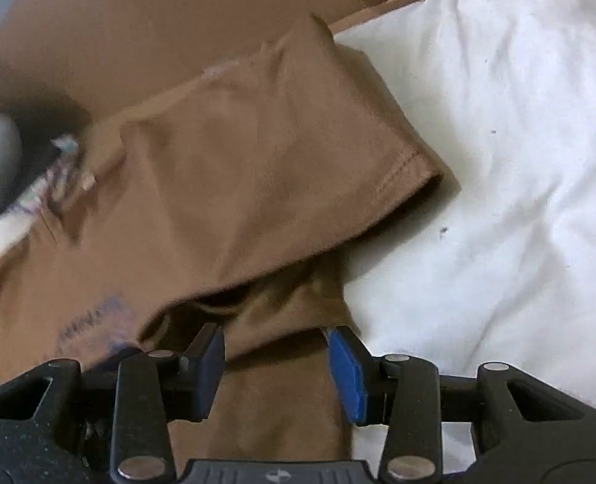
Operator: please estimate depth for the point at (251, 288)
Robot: From where the picture was taken, the point at (251, 288) is about 23.6 centimetres away.
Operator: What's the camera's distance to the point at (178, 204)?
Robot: Measured from the camera, the point at (178, 204) is 33.5 centimetres away.
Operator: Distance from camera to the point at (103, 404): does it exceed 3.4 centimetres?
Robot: Yes.
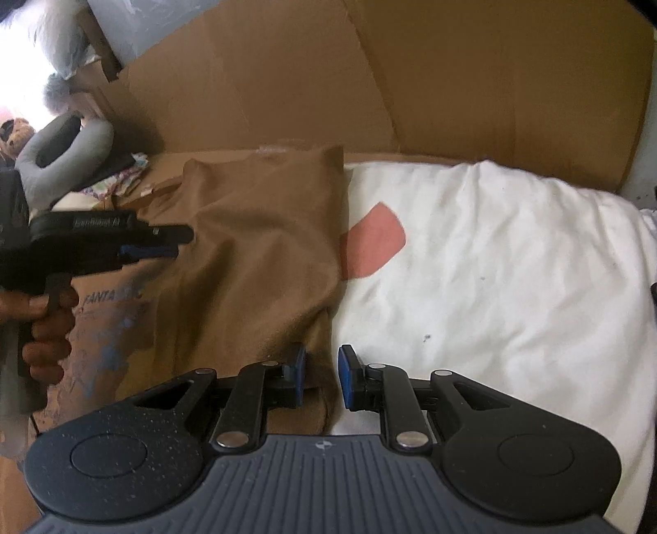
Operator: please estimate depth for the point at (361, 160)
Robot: From where the picture was taken, the point at (361, 160) is about 31.2 centimetres away.
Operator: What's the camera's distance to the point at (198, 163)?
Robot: Measured from the camera, the point at (198, 163) is 34.8 centimetres away.
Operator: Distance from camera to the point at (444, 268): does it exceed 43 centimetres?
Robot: No.
